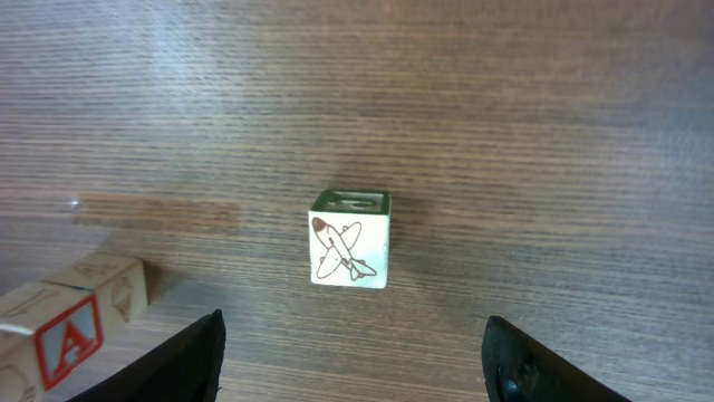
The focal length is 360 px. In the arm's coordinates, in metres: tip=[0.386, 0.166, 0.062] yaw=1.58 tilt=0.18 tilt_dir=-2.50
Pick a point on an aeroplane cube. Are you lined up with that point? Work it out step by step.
Aeroplane cube: at (350, 212)
Where the gripper would land: (365, 263)
Error right in the picture ~ -0.006 m
Error up in the picture ~ 0.019 m
Picture right, in the arm's axes = (cos(yaw), sin(yaw)) = (cos(1.58), sin(1.58)) = (-0.009, 1.000)
Picture up, in the arm's axes = (-sin(yaw), cos(yaw)) = (-1.000, -0.009)
Move = error right * picture right + error up * picture up = -0.006 * (-0.009, 1.000) + 0.019 * (-1.000, -0.009) = (-0.019, -0.006) m
New position = tip + move = (0.386, 0.166) + (-0.019, -0.006) = (0.367, 0.160) m
Distance to move = sqrt((-0.019)**2 + (-0.006)**2) = 0.01992 m
Lined up (within 0.02 m)? 0.01992 < 0.02, so yes
